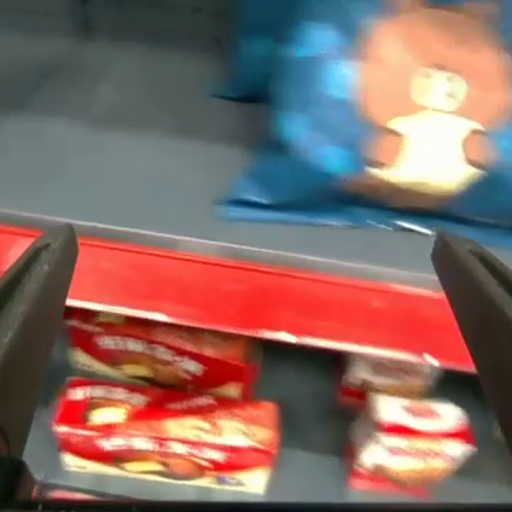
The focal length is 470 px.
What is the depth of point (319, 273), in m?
0.263
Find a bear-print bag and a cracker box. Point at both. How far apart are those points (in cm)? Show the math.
Bear-print bag: at (416, 142), depth ~ 25.0 cm
Cracker box: at (147, 433), depth ~ 50.1 cm
Difference across the image ~ 31.4 cm
Depth difference = 50.1 - 25.0 = 25.1 cm
Straight-line distance = sqrt(difference across the image**2 + depth difference**2) = sqrt(31.4**2 + 25.1**2) = 40.2 cm
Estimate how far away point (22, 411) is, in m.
0.088
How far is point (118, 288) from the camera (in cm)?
26.5
